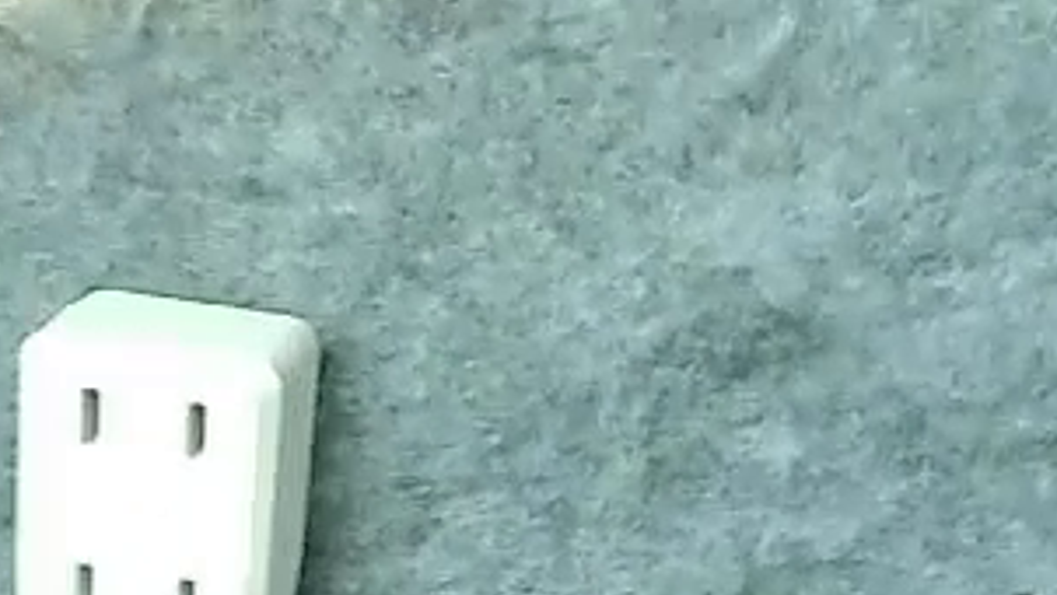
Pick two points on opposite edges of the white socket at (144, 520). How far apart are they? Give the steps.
Actual size ≈ 3.3 cm
Edge pixels: (14, 511), (303, 533)
Apparent size = √((303 − 14)² + (533 − 511)²) = 290 px
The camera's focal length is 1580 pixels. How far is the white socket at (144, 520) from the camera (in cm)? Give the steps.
Depth = focal length × actual size ÷ apparent size = 1580 × 3.3 ÷ 290 = 18.0 cm
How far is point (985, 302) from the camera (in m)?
0.197
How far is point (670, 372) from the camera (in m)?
0.199
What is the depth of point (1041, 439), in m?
0.201
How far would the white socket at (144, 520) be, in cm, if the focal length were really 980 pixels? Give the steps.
Depth = focal length × actual size ÷ apparent size = 980 × 3.3 ÷ 290 = 11.2 cm
